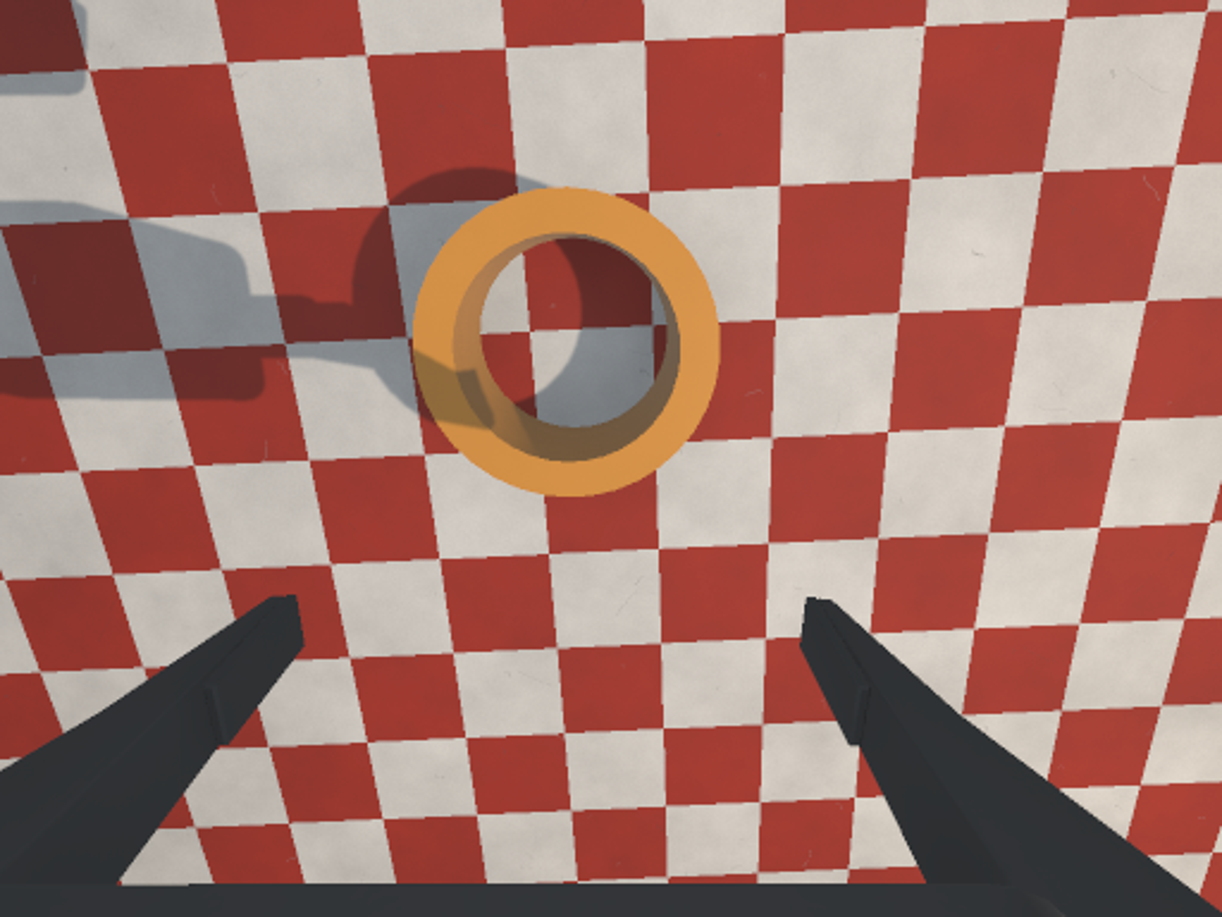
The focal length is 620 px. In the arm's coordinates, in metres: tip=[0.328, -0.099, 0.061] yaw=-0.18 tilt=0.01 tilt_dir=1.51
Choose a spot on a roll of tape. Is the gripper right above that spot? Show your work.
Roll of tape: at (495, 414)
Spot straight below the gripper: (575, 470)
Error right in the image ~ -0.030 m
Error up in the image ~ 0.016 m
Image right, in the arm's axes = (cos(yaw), sin(yaw)) = (cos(-0.18), sin(-0.18)) = (0.984, -0.179)
Image up, in the arm's axes = (-sin(yaw), cos(yaw)) = (0.179, 0.984)
Move = error right * image right + error up * image up = -0.030 * (0.984, -0.179) + 0.016 * (0.179, 0.984) = (-0.027, 0.021) m
Target = tip + move = (0.328, -0.099) + (-0.027, 0.021) = (0.301, -0.078) m
Length of the move = sqrt((-0.027)**2 + 0.021**2) = 0.034 m
Lined up (within 0.02 m)? 0.034 >= 0.02, so no
